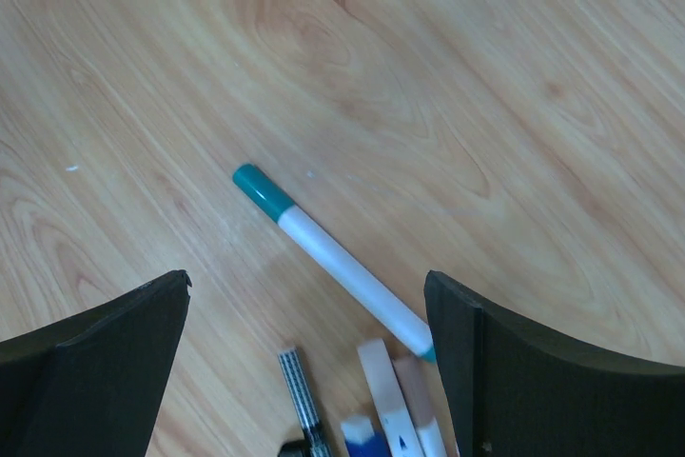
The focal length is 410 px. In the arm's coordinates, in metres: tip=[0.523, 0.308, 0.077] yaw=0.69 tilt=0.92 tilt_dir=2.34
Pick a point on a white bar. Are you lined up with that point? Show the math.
White bar: pixel (335, 259)
Going straight down, the gripper lands at: (319, 272)
Error right in the image ≈ 0.008 m
Error up in the image ≈ 0.006 m
Image right, in the arm's axes = (cos(yaw), sin(yaw)) = (cos(0.69), sin(0.69)) = (0.771, 0.637)
Image up, in the arm's axes = (-sin(yaw), cos(yaw)) = (-0.637, 0.771)
Move = error right × image right + error up × image up = 0.008 × (0.771, 0.637) + 0.006 × (-0.637, 0.771) = (0.002, 0.010) m
Target = tip + move = (0.523, 0.308) + (0.002, 0.010) = (0.525, 0.318) m
Distance to move = √(0.002² + 0.010²) = 0.010 m
Lined up (within 0.02 m)? 0.010 < 0.02, so yes
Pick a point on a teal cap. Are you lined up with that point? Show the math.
Teal cap: pixel (250, 180)
Going straight down, the gripper lands at: (319, 272)
Error right in the image ≈ -0.030 m
Error up in the image ≈ 0.043 m
Image right, in the arm's axes = (cos(yaw), sin(yaw)) = (cos(0.69), sin(0.69)) = (0.771, 0.637)
Image up, in the arm's axes = (-sin(yaw), cos(yaw)) = (-0.637, 0.771)
Move = error right × image right + error up × image up = -0.030 × (0.771, 0.637) + 0.043 × (-0.637, 0.771) = (-0.051, 0.014) m
Target = tip + move = (0.523, 0.308) + (-0.051, 0.014) = (0.472, 0.322) m
Distance to move = √((-0.051)² + 0.014²) = 0.053 m
Lined up (within 0.02 m)? 0.053 ≥ 0.02, so no
